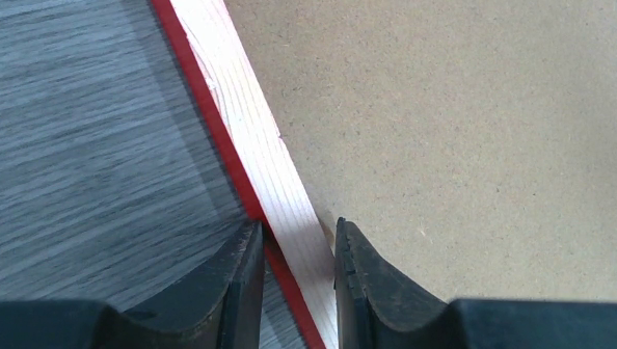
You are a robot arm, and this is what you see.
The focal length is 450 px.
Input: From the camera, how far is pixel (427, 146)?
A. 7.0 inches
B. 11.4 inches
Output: A. 7.0 inches
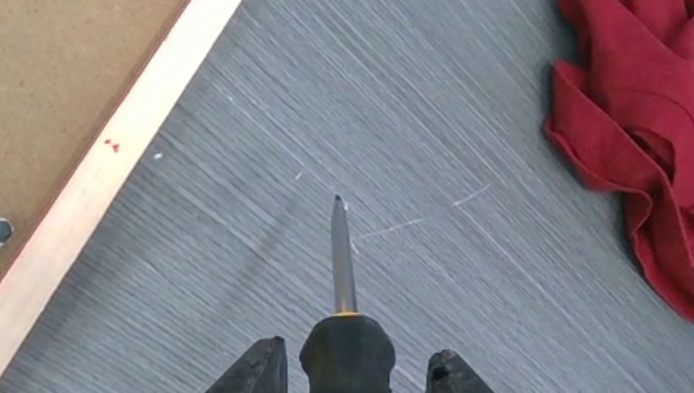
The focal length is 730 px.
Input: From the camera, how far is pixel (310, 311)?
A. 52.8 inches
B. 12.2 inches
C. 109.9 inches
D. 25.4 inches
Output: B. 12.2 inches
